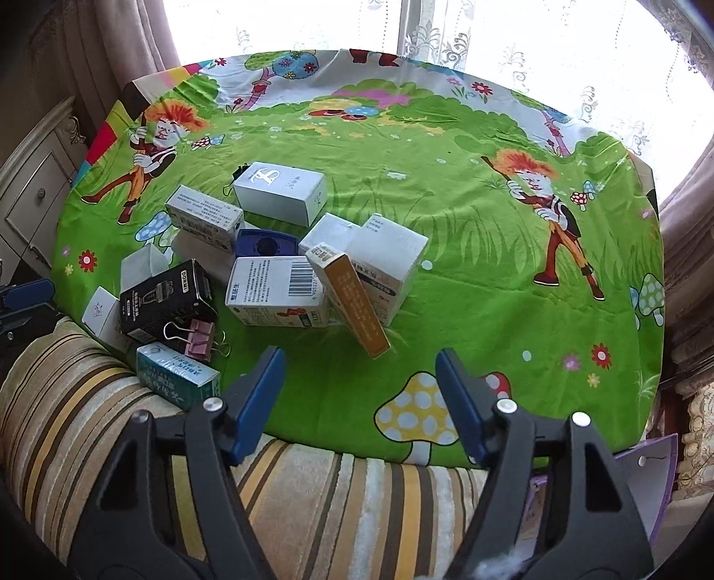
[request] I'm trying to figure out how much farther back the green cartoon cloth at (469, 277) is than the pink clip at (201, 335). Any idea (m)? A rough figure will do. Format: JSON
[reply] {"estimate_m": 0.05}
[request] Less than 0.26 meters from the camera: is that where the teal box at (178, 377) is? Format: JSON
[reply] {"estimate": true}
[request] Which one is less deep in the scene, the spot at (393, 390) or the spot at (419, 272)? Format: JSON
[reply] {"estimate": "spot at (393, 390)"}
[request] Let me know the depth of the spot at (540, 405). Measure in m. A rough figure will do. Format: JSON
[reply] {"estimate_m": 0.17}
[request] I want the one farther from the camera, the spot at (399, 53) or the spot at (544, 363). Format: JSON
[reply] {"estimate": "spot at (399, 53)"}
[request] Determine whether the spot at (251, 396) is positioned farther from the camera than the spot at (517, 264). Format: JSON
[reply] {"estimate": false}
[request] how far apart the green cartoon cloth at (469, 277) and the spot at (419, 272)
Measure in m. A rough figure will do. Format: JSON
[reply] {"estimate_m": 0.05}
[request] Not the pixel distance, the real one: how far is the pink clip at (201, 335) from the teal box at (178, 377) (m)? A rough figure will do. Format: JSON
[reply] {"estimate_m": 0.04}
